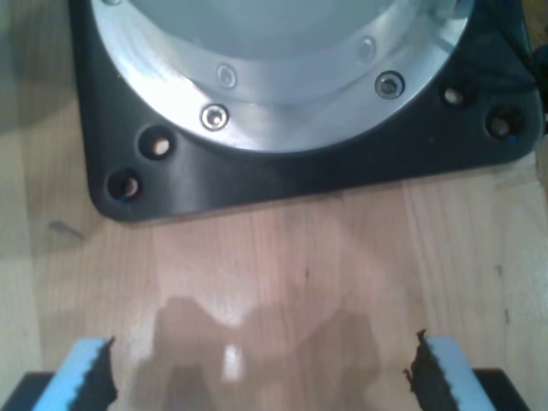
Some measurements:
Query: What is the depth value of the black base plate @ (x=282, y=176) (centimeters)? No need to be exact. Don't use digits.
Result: sixteen centimetres
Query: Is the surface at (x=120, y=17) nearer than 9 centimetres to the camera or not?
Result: no
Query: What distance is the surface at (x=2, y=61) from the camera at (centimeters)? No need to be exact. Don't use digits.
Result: nineteen centimetres
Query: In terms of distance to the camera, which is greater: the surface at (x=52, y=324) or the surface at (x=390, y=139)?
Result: the surface at (x=52, y=324)
